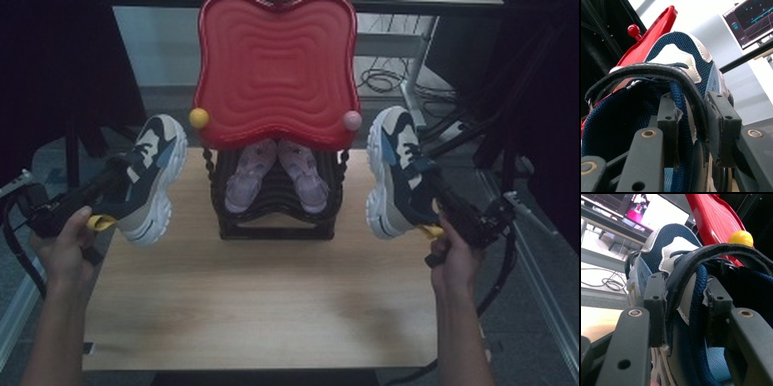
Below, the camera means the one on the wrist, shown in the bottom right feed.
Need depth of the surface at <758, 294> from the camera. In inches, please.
The depth is 4.3in.
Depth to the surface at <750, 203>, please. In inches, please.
About 59.2in from the camera.
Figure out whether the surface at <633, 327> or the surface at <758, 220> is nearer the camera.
The surface at <633, 327> is the nearer one.
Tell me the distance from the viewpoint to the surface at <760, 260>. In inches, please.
4.4in or so.
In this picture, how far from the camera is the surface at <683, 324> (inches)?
Somewhere near 3.7in.
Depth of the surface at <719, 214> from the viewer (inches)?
17.5in from the camera.
